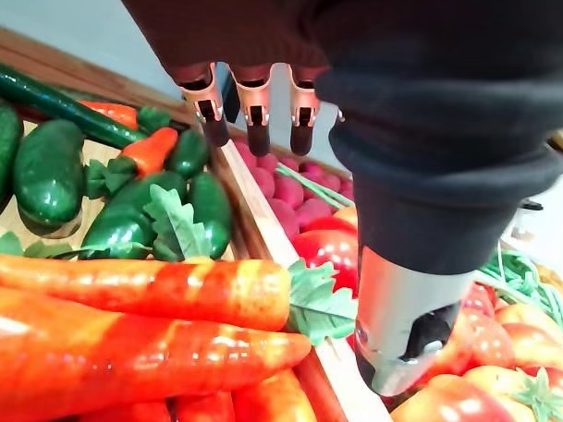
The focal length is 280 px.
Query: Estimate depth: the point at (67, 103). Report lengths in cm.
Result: Approximately 32.5 cm
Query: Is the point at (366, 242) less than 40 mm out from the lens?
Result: No
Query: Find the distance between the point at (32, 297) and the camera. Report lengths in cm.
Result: Approximately 9.4 cm
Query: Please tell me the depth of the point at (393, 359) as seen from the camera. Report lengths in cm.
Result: Approximately 8.0 cm
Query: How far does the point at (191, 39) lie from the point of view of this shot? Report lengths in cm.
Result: Approximately 8.3 cm
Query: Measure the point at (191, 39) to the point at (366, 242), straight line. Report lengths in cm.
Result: Approximately 7.6 cm
